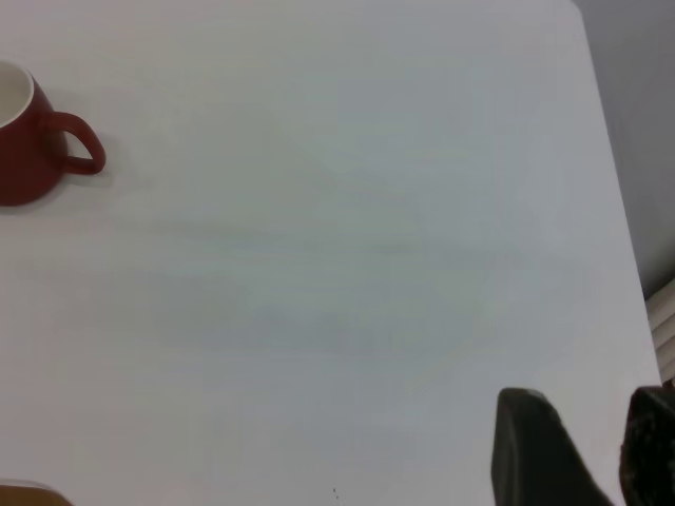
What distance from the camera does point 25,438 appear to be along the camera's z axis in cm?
44.0

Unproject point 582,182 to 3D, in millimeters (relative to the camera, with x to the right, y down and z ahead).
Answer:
(234, -71, 602)

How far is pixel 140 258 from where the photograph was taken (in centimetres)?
51.6

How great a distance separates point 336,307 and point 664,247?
687 mm

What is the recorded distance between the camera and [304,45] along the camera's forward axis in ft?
2.134

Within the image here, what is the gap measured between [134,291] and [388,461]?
0.231 m

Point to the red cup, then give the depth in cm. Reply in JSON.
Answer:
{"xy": [32, 142], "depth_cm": 47.5}

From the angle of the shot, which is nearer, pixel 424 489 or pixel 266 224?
pixel 424 489

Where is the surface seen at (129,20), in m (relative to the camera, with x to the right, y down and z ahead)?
(-0.199, -0.235, 0.638)

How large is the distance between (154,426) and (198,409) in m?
0.032

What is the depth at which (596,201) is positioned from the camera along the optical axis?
59.2 centimetres

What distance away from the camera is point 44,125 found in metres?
0.476

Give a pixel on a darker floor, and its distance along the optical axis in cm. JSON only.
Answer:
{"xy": [643, 127], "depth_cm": 80.2}

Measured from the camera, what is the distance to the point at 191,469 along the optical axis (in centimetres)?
44.1

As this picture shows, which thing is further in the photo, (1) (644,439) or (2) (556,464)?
(1) (644,439)

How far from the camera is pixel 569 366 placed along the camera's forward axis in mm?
509

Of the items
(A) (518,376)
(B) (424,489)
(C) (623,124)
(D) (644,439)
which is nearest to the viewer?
(D) (644,439)

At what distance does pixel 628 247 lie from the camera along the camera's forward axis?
0.570 metres

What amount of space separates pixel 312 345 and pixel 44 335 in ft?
0.649
